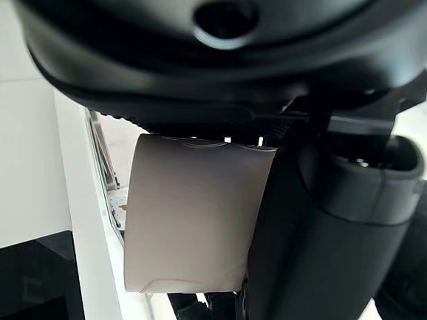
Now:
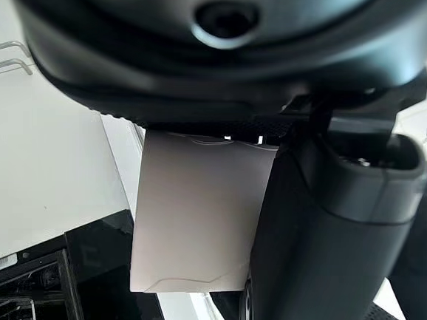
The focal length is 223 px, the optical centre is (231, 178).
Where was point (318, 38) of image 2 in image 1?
on the gripper
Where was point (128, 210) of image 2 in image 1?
[71, 232]
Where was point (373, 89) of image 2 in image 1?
on the gripper
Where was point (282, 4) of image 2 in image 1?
on the gripper
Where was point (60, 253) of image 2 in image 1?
out of view
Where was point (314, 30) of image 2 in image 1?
on the gripper
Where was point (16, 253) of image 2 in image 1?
out of view
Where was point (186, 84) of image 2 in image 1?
on the gripper
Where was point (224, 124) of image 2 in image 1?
on the gripper
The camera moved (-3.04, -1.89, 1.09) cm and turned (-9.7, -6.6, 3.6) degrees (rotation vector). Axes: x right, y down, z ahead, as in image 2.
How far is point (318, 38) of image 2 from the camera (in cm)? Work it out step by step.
In image 1: it moves with the camera, so can't triangulate
Depth: about 4.5 cm
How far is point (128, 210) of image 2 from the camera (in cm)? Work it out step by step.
In image 1: (71, 232)
Lens distortion: small
With the camera's turn undone = (71, 232) rotated by (9.7, 6.6, -3.6) degrees = (113, 199)
Shift in x = 113 - 128 = -15 px
Pixels from centre = 113 - 231 = -118 px
Depth = (focal length * move right - pixels from centre * move ahead) / shift = (223 * (-3.04) - (-118) * 1.09) / (-15) = (-677.92 - (-128.62)) / (-15) = -549.3 / (-15) = 36.6 cm
